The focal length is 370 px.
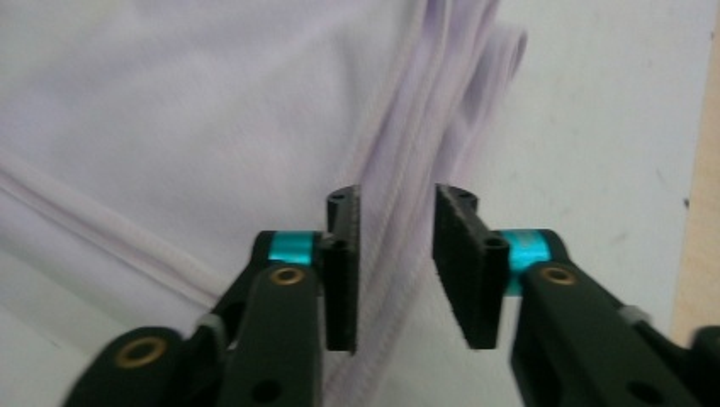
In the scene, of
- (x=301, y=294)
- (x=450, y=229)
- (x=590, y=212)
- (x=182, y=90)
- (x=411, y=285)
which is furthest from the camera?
(x=182, y=90)

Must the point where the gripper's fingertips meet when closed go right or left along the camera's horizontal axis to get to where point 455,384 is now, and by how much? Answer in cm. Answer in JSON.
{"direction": "right", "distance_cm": 2.5}

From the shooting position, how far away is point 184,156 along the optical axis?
0.554ft

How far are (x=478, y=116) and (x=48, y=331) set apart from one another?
204mm

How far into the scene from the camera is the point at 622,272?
147 millimetres

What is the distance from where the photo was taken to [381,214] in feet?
0.491

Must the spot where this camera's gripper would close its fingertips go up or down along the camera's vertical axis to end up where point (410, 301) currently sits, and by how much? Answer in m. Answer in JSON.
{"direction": "down", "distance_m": 0.026}

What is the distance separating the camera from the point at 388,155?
0.165 m

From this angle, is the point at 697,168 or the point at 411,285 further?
the point at 697,168

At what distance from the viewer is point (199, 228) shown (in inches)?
6.03

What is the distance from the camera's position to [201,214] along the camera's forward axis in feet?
0.516

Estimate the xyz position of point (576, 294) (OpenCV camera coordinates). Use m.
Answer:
(0.039, 0.016, 0.065)

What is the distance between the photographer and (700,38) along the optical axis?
215mm

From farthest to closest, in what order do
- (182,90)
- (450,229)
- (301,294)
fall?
1. (182,90)
2. (450,229)
3. (301,294)

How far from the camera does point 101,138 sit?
17.6 centimetres

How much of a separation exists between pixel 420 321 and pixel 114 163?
15.2 cm

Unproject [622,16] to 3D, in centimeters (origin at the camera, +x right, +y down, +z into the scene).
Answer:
(16.2, -11.6, 22.5)

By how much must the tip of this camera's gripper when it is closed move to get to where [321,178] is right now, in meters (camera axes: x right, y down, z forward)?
(-0.025, -0.020, 0.052)

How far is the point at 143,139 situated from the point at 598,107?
22.8cm

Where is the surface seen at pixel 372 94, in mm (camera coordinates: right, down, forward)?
(7, -53, 177)

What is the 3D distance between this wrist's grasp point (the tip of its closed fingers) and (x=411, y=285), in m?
0.033

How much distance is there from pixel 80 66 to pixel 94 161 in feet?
0.240

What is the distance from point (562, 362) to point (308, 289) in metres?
0.043

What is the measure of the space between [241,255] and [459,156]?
10.4 centimetres

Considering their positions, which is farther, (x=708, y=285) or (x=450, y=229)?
(x=708, y=285)

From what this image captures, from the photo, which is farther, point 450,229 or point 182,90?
point 182,90

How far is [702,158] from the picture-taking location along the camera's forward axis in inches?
6.79
